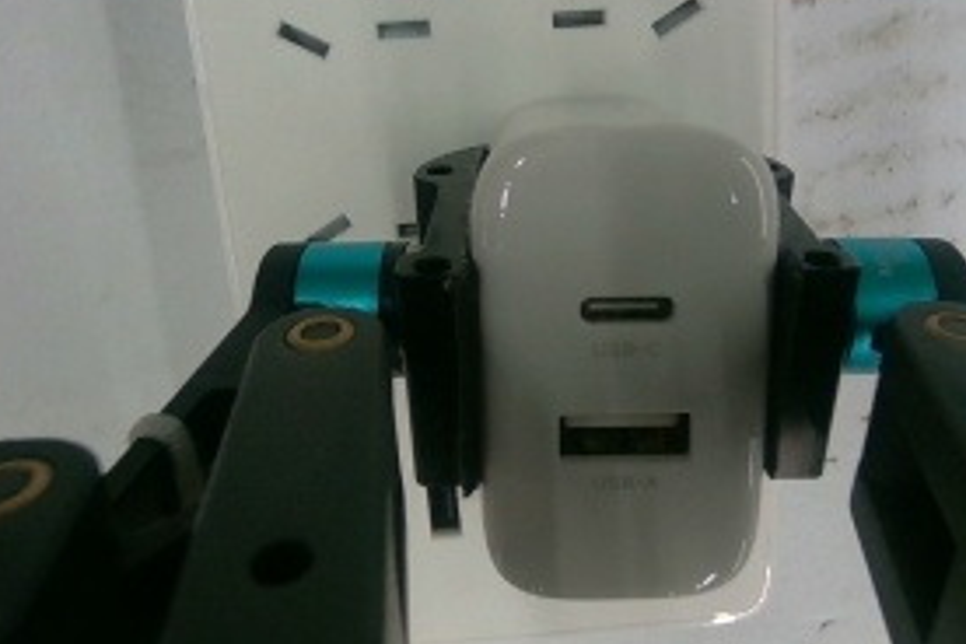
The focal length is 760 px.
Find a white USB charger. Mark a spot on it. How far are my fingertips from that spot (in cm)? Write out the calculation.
Where the fingertips would meet: pixel (594, 299), depth ~ 11.2 cm
White USB charger: pixel (621, 362), depth ~ 8.5 cm
Forward = object depth - fingertip depth = 8.5 - 11.2 = -2.7 cm
Right of the fingertips ~ 0.1 cm
Down from the fingertips ~ 0.5 cm
Total distance = sqrt(forward**2 + right**2 + down**2) = sqrt((-2.7)**2 + 0.1**2 + 0.5**2) = 2.7 cm
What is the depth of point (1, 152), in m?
0.138
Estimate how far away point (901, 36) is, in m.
0.141
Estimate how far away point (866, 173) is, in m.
0.147
